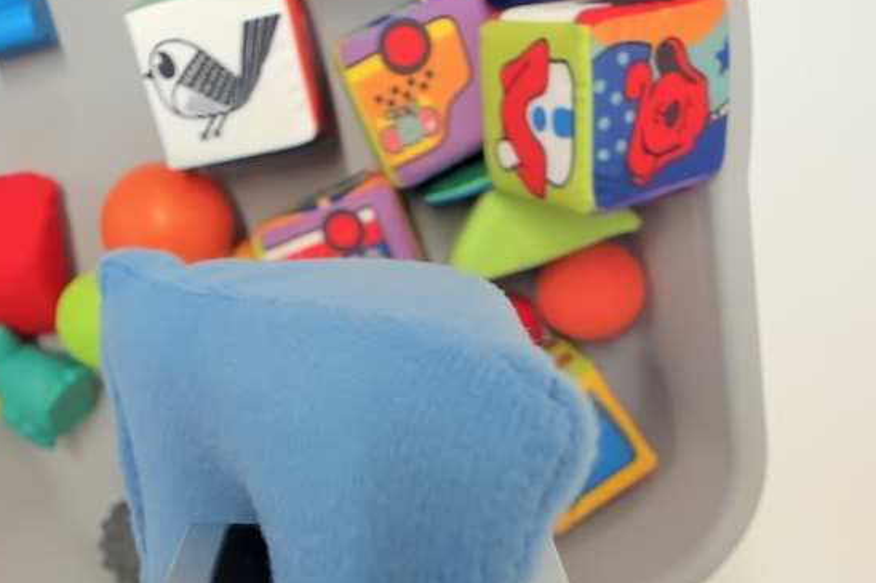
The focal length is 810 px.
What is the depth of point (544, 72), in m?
0.34
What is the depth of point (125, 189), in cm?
43.9
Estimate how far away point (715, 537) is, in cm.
43.9
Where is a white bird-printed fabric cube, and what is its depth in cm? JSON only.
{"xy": [224, 53], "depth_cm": 39.9}
